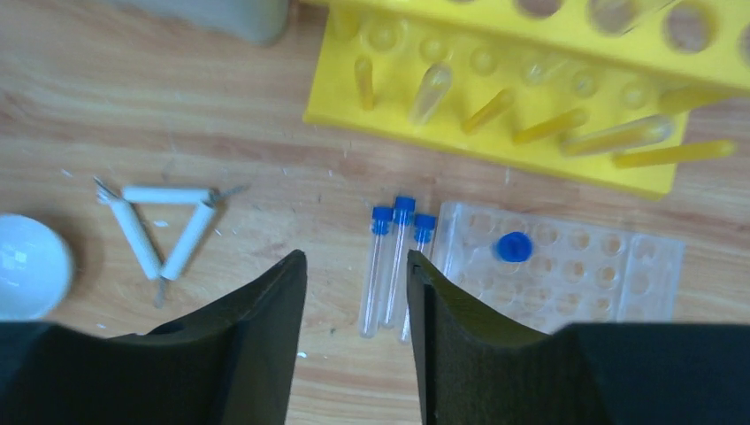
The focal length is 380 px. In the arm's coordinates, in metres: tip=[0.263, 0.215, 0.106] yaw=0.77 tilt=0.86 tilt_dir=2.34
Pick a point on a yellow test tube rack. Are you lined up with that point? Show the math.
Yellow test tube rack: pixel (571, 70)
Spot straight below the gripper: (363, 239)
Error right in the picture ≈ 0.128 m
Error up in the picture ≈ 0.105 m
Picture right, in the arm's axes = (cos(yaw), sin(yaw)) = (cos(0.77), sin(0.77)) = (0.718, 0.696)
Picture up, in the arm's axes = (-sin(yaw), cos(yaw)) = (-0.696, 0.718)
Move = error right × picture right + error up × picture up = 0.128 × (0.718, 0.696) + 0.105 × (-0.696, 0.718) = (0.019, 0.164) m
Goal = tip + move = (0.263, 0.215) + (0.019, 0.164) = (0.282, 0.379) m
Length of the move = √(0.019² + 0.164²) = 0.165 m
Lined up (within 0.02 m)? 0.165 ≥ 0.02, so no
